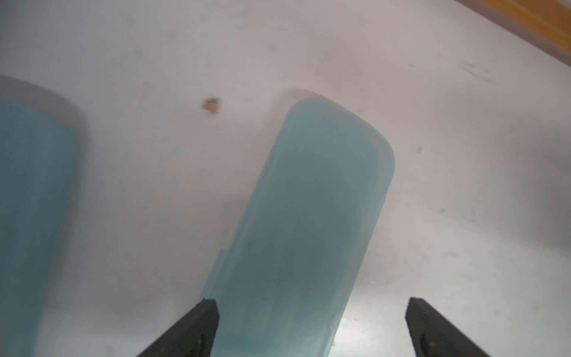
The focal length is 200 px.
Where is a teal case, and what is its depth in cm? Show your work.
Location: (282, 278)
Edge pixels: (242, 218), (361, 262)
Apparent size = sqrt((361 - 242)**2 + (262 - 218)**2) = 127 px
Actual size ~ 8.2 cm
Depth = focal length * actual size / apparent size = 200 * 8.2 / 127 = 12.9 cm
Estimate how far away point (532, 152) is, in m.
0.174
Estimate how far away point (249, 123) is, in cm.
12.5
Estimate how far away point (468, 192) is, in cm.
15.8
